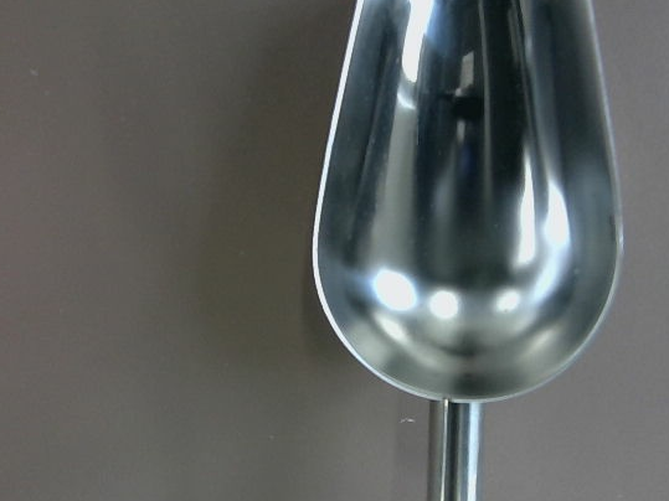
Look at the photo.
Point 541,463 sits 235 mm from the camera.
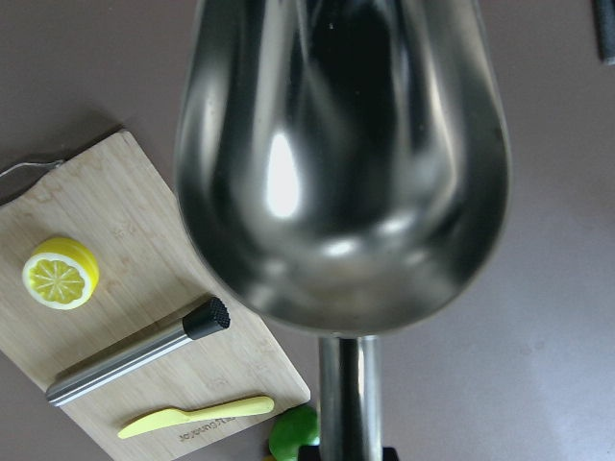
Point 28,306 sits 417 mm from the camera.
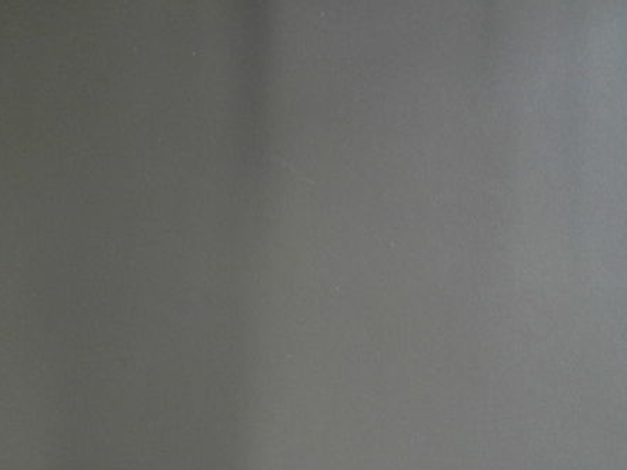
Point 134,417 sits 317 mm from the camera.
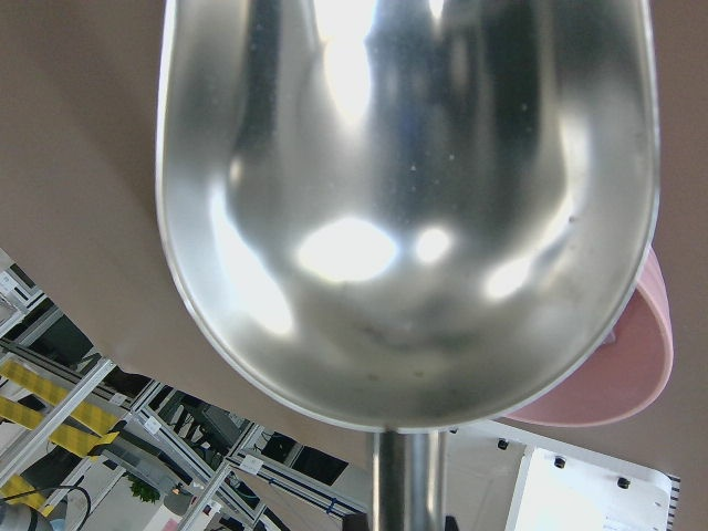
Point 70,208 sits 759 mm from the camera.
